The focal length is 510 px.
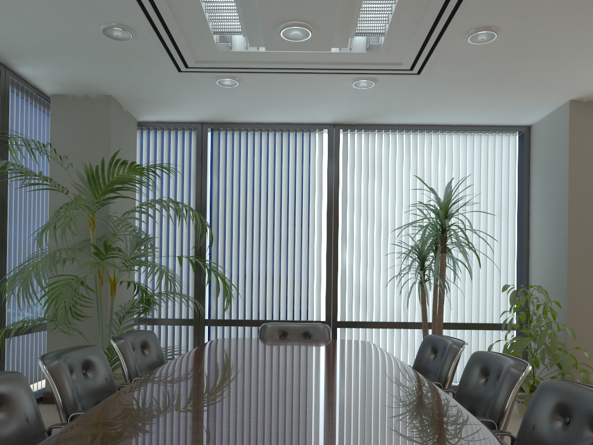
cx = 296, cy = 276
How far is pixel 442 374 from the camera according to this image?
130 inches

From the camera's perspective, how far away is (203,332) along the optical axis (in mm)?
5853

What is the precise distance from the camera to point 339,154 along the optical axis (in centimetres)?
585

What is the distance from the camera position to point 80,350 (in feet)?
9.28

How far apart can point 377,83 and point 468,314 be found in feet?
9.35

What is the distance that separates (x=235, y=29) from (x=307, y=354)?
2391mm

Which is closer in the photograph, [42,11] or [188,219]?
[42,11]

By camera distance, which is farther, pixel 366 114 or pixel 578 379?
pixel 366 114

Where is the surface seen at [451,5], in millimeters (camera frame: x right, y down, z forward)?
(995, -1742, 3281)

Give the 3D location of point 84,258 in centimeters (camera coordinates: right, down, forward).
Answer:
(-209, -18, 502)

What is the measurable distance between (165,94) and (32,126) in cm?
134

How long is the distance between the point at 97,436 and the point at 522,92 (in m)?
4.79

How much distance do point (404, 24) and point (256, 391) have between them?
9.09 ft

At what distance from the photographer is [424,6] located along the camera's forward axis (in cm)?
332

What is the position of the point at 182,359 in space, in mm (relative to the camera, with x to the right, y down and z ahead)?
(-703, 510, 3153)

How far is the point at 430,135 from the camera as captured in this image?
594 cm

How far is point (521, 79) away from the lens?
14.7 ft

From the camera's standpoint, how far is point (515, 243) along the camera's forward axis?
5.98 meters

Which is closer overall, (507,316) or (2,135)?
(2,135)

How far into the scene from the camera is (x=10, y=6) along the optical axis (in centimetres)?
339

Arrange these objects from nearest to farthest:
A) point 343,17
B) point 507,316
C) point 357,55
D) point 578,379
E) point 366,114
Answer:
point 343,17 < point 357,55 < point 578,379 < point 366,114 < point 507,316

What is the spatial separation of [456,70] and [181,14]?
230cm

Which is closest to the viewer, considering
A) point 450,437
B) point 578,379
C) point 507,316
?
point 450,437
